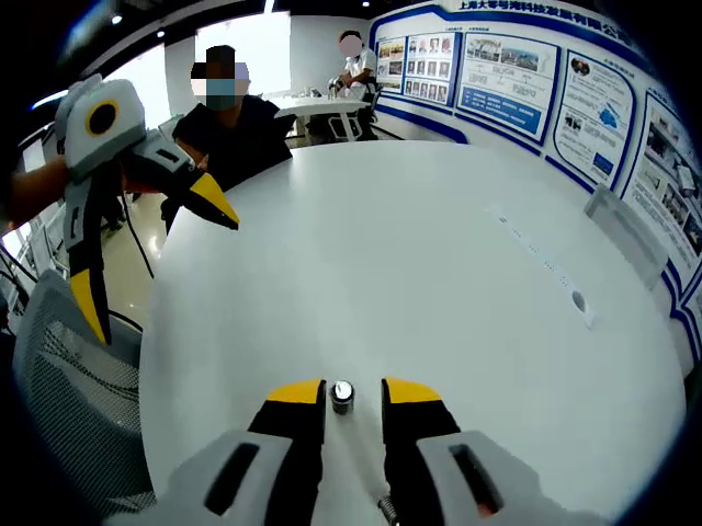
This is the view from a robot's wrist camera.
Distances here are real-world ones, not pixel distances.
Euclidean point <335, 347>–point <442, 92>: 315.6 centimetres.
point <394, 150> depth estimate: 59.1 centimetres.
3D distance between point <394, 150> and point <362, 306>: 53.1 centimetres.
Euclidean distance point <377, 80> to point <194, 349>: 465.6 centimetres.
